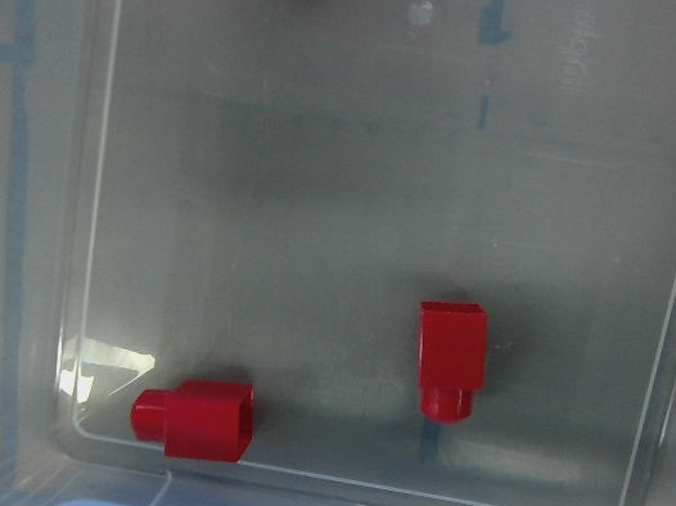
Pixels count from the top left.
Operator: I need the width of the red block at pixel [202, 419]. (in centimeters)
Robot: It's about 3.8 cm across.
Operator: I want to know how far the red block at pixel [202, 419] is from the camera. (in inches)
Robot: Roughly 11.4 in.
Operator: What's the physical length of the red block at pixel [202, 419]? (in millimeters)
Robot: I'd guess 59 mm.
